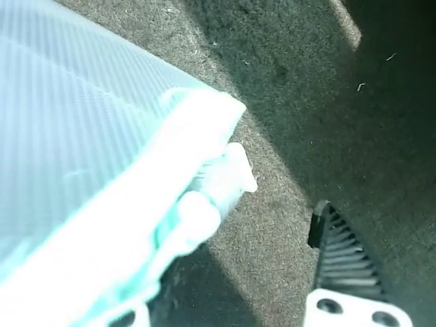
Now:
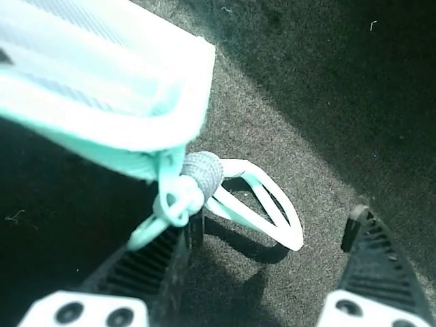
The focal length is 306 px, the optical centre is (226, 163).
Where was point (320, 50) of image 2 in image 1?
[313, 101]
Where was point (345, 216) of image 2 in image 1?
[306, 228]
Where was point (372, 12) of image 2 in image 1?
[364, 73]
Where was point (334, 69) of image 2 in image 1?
[321, 117]
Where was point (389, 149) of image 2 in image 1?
[352, 184]
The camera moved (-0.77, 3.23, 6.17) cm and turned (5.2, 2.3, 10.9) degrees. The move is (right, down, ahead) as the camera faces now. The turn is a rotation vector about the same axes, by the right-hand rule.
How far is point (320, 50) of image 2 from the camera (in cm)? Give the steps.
In image 1: (313, 101)
Lens distortion: small
Without the rotation = (313, 101) rotated by (-5.2, -2.3, -10.9) degrees = (288, 116)
Disparity in y = 116 − 50 = 66 px
Pixels from centre = 116 − 163 = -47 px
Depth = (focal length × move down − pixels from centre × move ahead) ÷ disparity = (306 × 3.23 − (-47) × 6.17) ÷ 66 = (988.38 − (-289.99)) ÷ 66 = 1278.37 ÷ 66 = 19.4 cm
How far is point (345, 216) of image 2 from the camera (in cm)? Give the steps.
In image 1: (306, 228)
Lens distortion: small
Without the rotation = (306, 228) rotated by (-5.2, -2.3, -10.9) degrees = (308, 241)
Disparity in x = 308 − 345 = -37 px
Pixels from centre = 308 − 226 = 82 px
Depth = (focal length × move right − pixels from centre × move ahead) ÷ disparity = (306 × (-0.77) − 82 × 6.17) ÷ (-37) = (-235.62 − 505.94) ÷ (-37) = -741.56 ÷ (-37) = 20.0 cm
